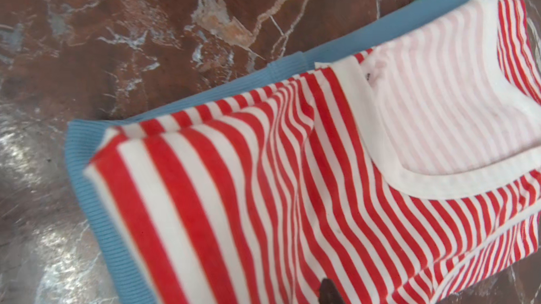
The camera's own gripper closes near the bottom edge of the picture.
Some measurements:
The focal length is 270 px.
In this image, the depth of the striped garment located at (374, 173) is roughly 14.9 cm.
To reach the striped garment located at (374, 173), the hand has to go right.
